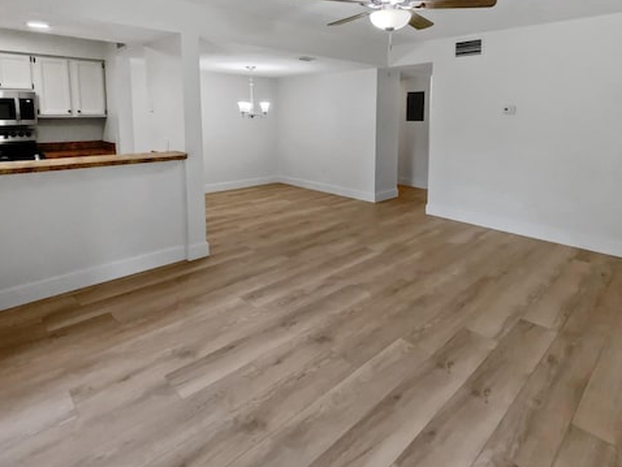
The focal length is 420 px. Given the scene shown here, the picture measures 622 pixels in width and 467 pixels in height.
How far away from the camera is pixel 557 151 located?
491 cm

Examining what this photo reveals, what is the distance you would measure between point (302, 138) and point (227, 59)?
272 cm

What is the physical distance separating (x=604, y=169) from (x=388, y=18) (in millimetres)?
3125

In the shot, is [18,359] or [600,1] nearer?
[18,359]

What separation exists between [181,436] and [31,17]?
330 cm

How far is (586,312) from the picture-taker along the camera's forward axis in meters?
3.18

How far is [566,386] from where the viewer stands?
2299 millimetres

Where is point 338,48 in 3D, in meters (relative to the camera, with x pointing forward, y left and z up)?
(5.64, -0.37, 2.43)

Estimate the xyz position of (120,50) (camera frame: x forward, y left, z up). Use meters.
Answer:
(5.47, 2.41, 2.32)

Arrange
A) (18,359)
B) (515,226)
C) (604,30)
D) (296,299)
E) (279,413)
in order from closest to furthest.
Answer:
(279,413) < (18,359) < (296,299) < (604,30) < (515,226)

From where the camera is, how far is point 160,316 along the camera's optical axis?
3156 mm

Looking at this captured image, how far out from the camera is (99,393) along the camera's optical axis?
227 cm

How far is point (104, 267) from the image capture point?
3.82m

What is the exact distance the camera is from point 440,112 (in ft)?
19.6

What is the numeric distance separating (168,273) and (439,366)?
264 cm

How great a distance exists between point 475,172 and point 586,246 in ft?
5.39

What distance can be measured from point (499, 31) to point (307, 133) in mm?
3885

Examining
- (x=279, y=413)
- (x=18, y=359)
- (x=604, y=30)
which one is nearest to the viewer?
(x=279, y=413)

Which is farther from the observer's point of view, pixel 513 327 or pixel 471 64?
pixel 471 64

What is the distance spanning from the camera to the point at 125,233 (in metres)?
3.95

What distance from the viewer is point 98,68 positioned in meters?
6.56

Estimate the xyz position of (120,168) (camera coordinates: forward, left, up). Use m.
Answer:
(3.82, 1.69, 0.58)

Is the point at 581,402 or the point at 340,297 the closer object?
the point at 581,402
